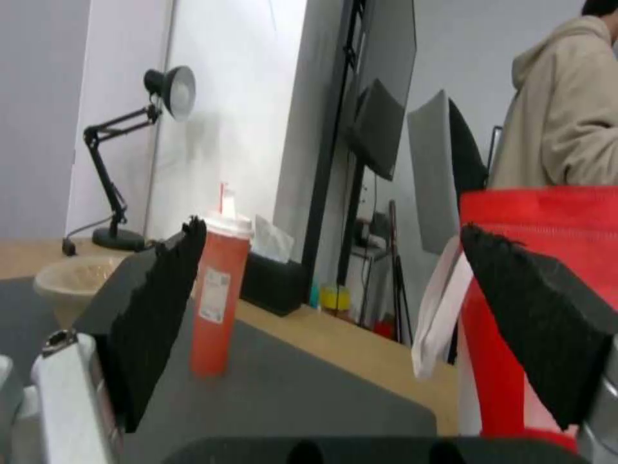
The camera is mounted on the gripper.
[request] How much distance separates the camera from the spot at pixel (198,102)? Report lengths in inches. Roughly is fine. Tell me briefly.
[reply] About 44 inches.
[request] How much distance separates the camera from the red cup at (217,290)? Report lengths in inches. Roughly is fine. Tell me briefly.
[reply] About 19 inches.
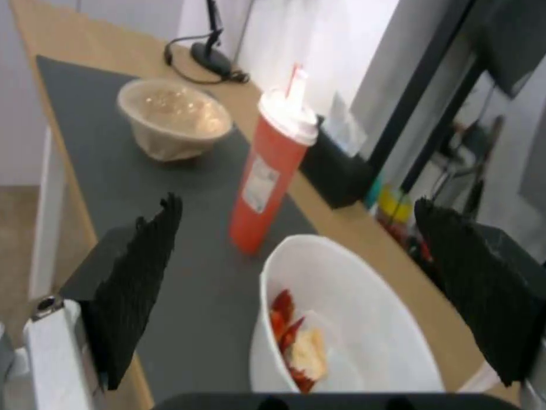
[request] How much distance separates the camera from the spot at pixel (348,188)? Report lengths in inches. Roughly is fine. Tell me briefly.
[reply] About 28 inches.
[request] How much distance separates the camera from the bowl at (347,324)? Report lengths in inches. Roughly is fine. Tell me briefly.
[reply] About 17 inches.
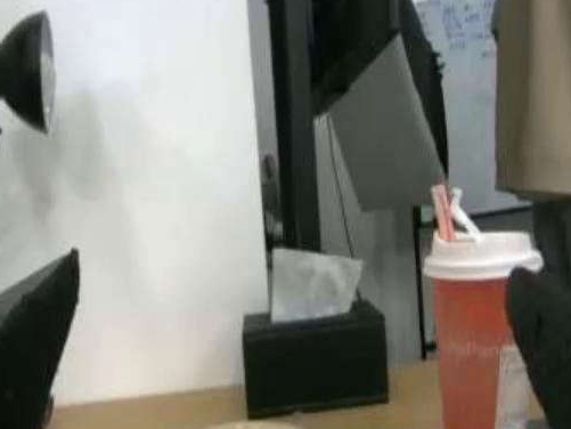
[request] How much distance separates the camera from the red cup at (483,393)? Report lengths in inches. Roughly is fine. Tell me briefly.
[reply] About 17 inches.
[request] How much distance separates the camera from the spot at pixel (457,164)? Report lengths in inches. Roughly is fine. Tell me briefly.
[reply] About 126 inches.
